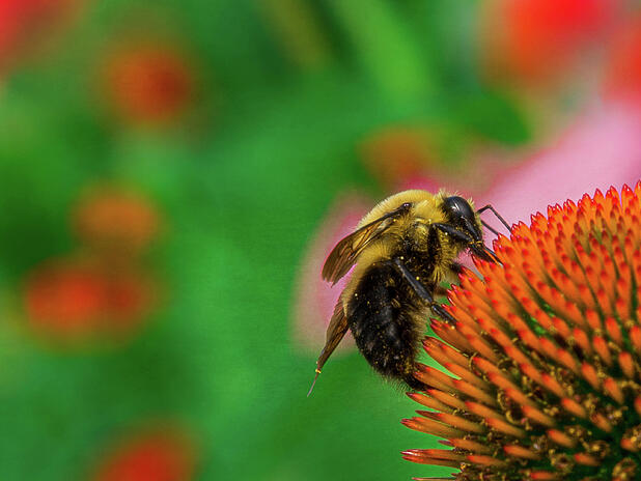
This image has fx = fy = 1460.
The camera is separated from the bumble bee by 106 millimeters.
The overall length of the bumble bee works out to 17 millimeters.
